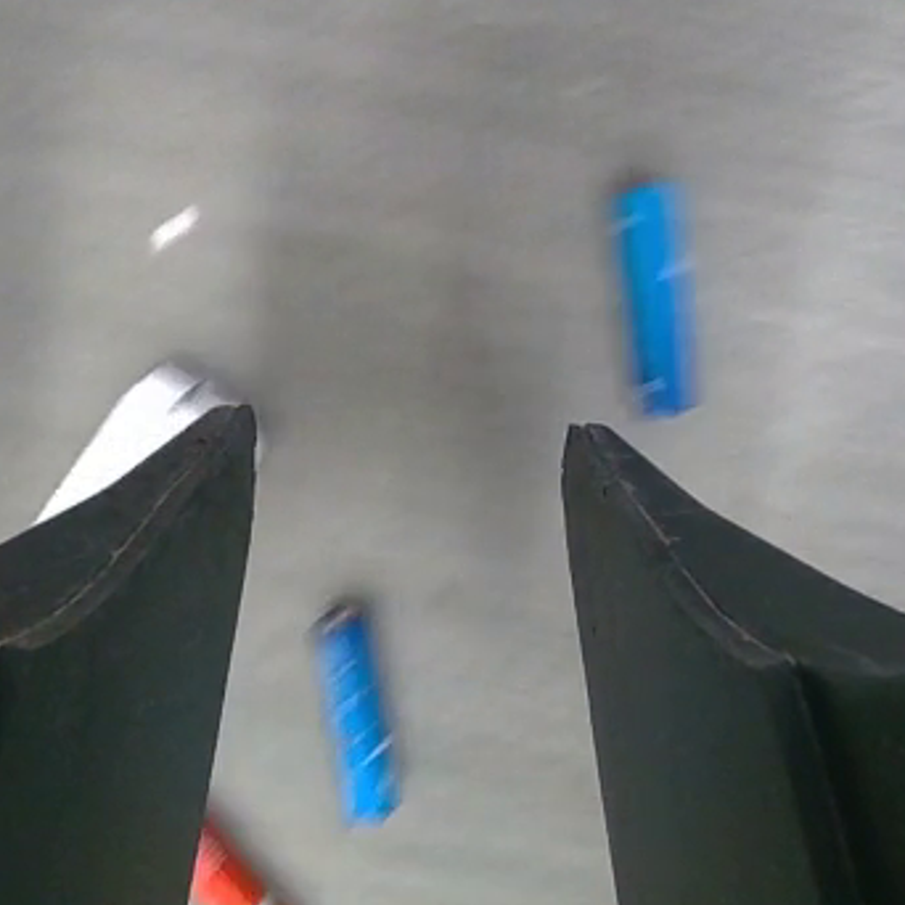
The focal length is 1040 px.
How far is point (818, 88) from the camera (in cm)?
18.8
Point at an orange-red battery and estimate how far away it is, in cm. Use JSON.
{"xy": [228, 890], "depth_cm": 21.4}
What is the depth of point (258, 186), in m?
0.197
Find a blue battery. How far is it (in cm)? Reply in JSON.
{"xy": [358, 723], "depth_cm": 20.4}
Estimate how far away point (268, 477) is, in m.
0.206
